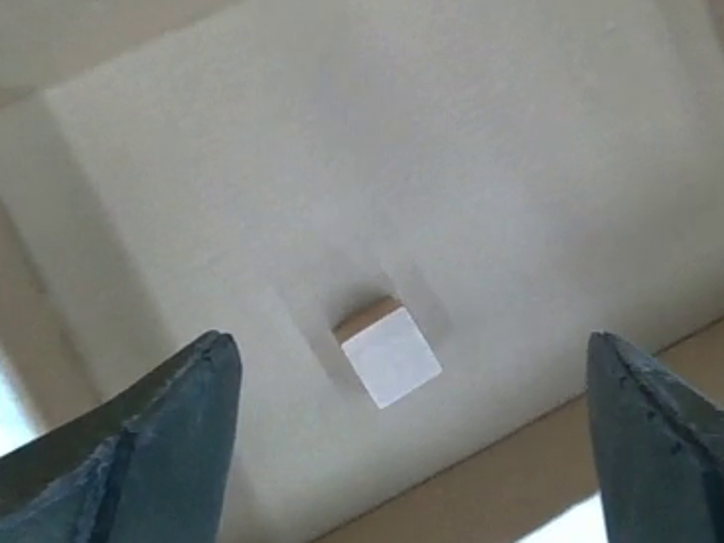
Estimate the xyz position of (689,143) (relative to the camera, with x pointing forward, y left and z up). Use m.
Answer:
(0.300, -0.118, 0.046)

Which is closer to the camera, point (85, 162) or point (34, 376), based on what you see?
point (34, 376)

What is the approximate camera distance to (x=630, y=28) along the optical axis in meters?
0.294

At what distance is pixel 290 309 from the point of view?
29.0 cm

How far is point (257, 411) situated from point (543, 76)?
0.496 feet

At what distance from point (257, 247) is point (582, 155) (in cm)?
11.8

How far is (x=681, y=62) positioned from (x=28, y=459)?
0.885 ft

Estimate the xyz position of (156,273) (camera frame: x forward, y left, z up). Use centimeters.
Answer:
(28.3, 6.7, 0.0)

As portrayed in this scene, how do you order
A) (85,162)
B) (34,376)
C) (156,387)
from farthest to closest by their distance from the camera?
(85,162) → (34,376) → (156,387)

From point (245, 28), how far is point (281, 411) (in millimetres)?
128

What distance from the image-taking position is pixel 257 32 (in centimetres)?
28.0

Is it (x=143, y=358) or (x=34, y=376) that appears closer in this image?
(x=34, y=376)

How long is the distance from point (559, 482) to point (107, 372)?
5.88 inches

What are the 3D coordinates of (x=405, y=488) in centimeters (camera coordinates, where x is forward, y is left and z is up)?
(30.1, -1.6, -7.6)

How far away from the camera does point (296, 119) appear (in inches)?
11.18

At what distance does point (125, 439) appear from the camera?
100mm

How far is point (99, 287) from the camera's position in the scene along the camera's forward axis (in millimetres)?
281

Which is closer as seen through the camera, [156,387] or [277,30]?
[156,387]

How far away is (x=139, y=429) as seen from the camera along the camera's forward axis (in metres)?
0.104

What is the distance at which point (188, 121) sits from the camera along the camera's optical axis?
0.280m

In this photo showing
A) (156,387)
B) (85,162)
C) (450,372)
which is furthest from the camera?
(450,372)

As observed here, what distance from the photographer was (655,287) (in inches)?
11.97

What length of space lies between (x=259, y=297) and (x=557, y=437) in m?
0.112
